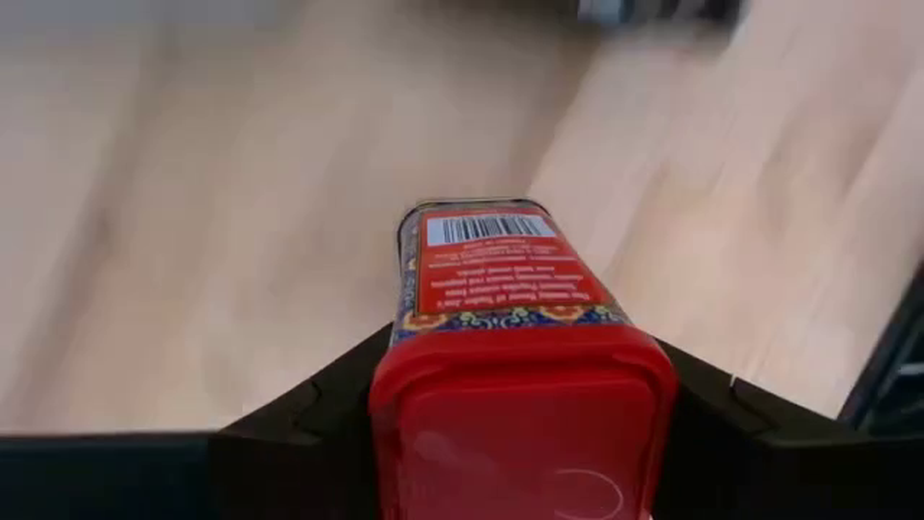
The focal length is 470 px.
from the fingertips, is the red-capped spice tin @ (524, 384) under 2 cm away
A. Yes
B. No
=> B
